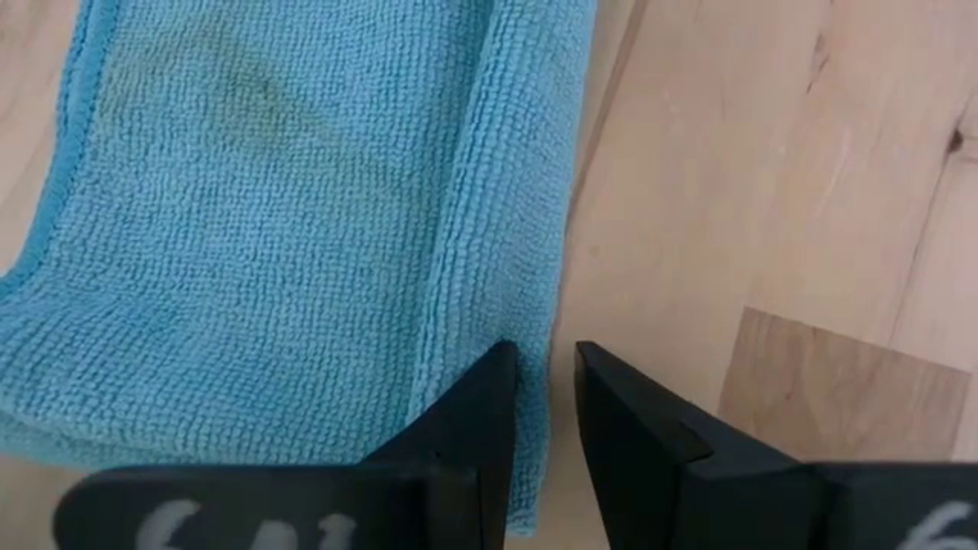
sideways move to the towel at <297, 236> ... left 2 inches
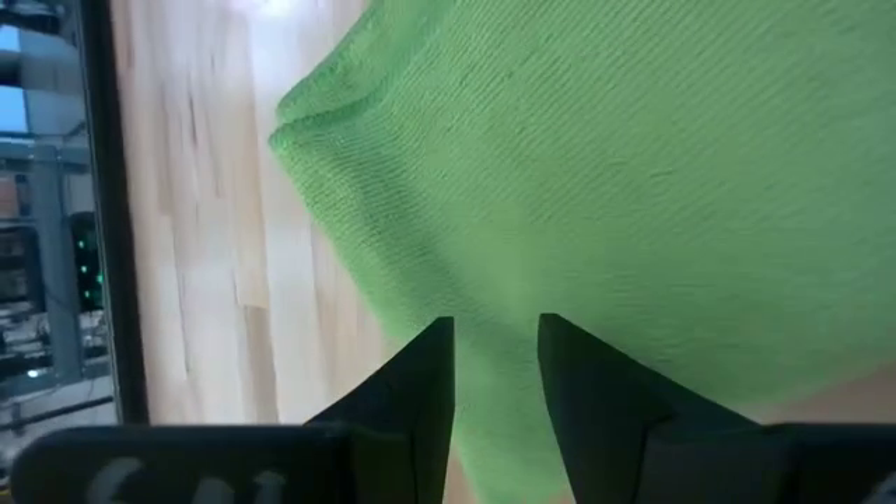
sideways move to the lime green microfiber towel at <608, 161> ... right 1 inch
